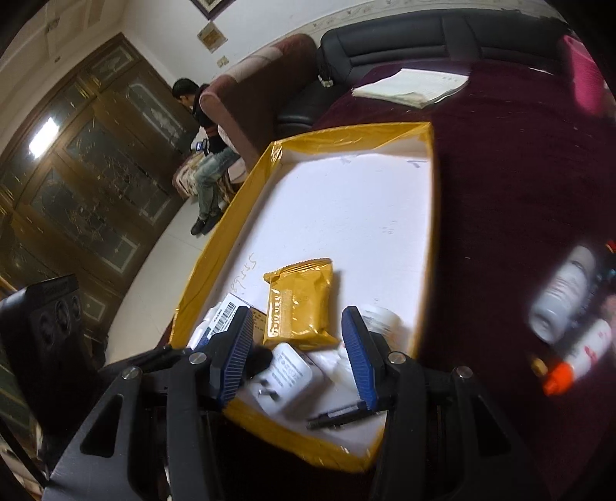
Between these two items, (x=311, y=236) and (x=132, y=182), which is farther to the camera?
(x=132, y=182)

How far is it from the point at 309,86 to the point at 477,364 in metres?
1.621

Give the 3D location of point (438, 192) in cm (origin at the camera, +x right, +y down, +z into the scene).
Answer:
(12.8, -5.7, 18.1)

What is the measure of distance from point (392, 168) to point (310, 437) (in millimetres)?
269

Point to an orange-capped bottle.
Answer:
[578, 358]

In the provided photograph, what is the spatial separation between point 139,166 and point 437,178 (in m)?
3.102

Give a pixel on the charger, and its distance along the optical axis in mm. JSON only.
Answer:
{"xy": [289, 374], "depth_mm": 153}

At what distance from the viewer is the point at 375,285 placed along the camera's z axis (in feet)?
0.607

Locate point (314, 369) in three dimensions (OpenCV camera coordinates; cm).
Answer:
(1.3, 8.0, 15.3)

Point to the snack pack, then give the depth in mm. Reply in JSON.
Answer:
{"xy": [300, 304], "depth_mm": 182}

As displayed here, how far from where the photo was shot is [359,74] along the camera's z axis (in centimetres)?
105.3

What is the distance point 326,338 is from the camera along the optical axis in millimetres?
164

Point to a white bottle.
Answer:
[562, 296]

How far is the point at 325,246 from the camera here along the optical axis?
0.231 meters

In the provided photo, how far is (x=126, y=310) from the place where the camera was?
2153 millimetres

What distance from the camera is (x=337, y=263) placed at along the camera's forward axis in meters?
0.213

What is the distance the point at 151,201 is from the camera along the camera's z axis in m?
2.513

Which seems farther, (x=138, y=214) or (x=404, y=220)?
(x=138, y=214)

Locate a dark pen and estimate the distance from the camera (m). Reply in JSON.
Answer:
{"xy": [339, 414], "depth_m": 0.137}

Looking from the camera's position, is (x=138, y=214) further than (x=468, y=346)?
Yes

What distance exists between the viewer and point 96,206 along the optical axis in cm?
199.5
